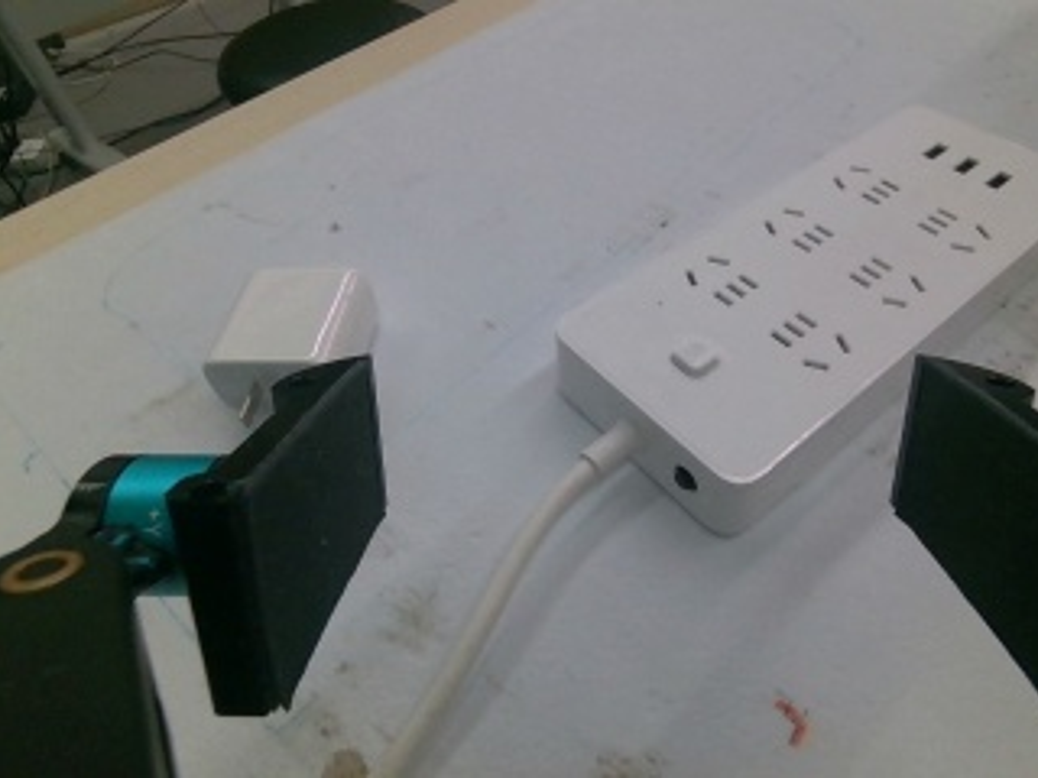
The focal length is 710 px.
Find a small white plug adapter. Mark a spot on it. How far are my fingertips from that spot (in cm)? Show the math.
Where the fingertips would meet: pixel (637, 435), depth ~ 11.4 cm
Small white plug adapter: pixel (303, 319), depth ~ 24.3 cm
Forward = object depth - fingertip depth = 24.3 - 11.4 = 12.9 cm
Right of the fingertips ~ -10.5 cm
Down from the fingertips ~ -3.2 cm
Distance = sqrt(forward**2 + right**2 + down**2) = sqrt(12.9**2 + (-10.5)**2 + (-3.2)**2) = 16.9 cm
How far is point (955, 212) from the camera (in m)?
0.266
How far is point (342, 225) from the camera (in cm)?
32.2
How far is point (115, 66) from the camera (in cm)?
189.0
